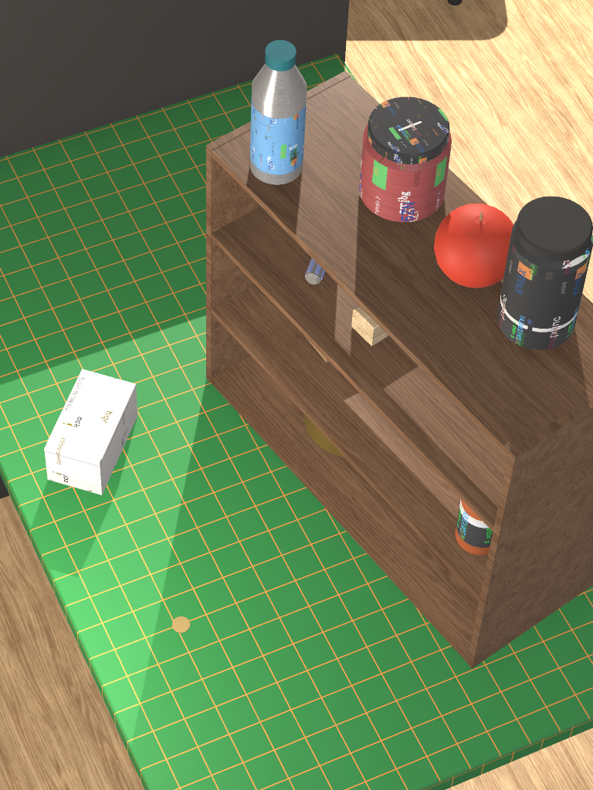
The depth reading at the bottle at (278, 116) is 2.11 m.
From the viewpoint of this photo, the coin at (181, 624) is 2.34 m away.
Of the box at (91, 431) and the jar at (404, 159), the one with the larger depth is the box.
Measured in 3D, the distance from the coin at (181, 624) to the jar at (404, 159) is 0.59 m.
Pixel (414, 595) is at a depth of 2.36 m.
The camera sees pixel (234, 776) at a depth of 2.23 m.
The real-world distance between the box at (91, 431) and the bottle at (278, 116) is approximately 0.49 m.
